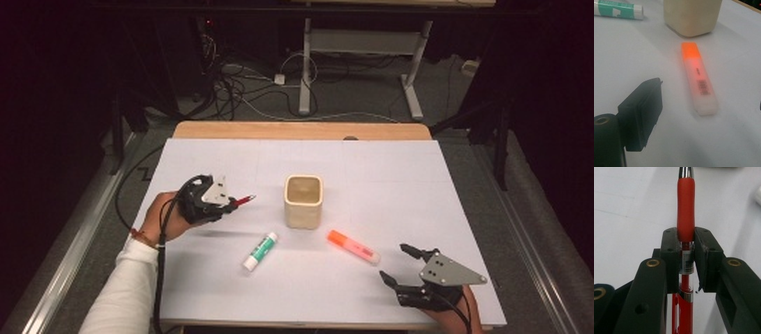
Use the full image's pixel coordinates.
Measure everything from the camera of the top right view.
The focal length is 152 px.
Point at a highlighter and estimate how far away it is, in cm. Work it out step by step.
Pixel: (698, 79)
Endpoints: (688, 82), (707, 75)
Apparent span = sqrt((707 - 688)^2 + (82 - 75)^2) = 20 px
True span ≈ 2.4 cm
Depth = focal length * true span / apparent span = 152 * 2.4 / 20 = 18.2 cm
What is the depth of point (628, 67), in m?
0.19
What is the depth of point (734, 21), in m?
0.36
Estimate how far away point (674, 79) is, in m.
0.19
